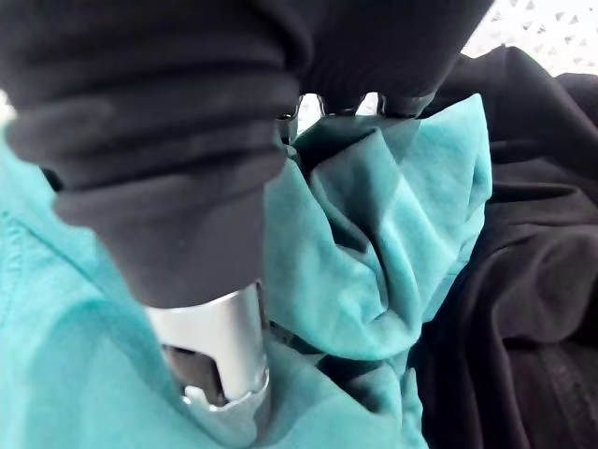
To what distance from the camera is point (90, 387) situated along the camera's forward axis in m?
0.091

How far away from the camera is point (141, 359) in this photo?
0.091 metres

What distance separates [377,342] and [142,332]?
7.8cm

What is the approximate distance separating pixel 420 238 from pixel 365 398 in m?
0.057

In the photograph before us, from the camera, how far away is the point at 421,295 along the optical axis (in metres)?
0.097

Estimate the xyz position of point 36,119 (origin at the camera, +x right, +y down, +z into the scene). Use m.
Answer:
(-0.039, -0.018, 0.044)

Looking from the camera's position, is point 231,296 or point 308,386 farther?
point 308,386

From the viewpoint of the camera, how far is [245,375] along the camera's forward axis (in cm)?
6.8

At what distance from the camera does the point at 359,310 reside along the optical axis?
0.089 meters

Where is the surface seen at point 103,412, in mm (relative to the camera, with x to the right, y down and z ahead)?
(-58, 55, 87)

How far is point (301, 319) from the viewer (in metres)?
0.088

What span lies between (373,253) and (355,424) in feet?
0.166

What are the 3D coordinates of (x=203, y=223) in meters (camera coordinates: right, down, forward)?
(-0.016, -0.002, 0.052)

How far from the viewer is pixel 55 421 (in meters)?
0.086

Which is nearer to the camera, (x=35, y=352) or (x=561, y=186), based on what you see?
(x=35, y=352)

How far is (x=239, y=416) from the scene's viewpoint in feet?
0.239

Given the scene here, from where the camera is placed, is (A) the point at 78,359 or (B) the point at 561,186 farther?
(B) the point at 561,186

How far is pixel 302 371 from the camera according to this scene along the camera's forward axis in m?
0.086

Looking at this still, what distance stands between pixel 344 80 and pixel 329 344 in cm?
7.5

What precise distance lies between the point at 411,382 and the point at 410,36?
0.379 ft

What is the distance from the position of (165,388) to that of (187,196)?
6.8 cm

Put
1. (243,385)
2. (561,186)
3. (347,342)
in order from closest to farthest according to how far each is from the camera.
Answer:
(243,385) < (347,342) < (561,186)

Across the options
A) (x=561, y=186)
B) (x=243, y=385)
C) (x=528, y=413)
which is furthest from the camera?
(x=561, y=186)
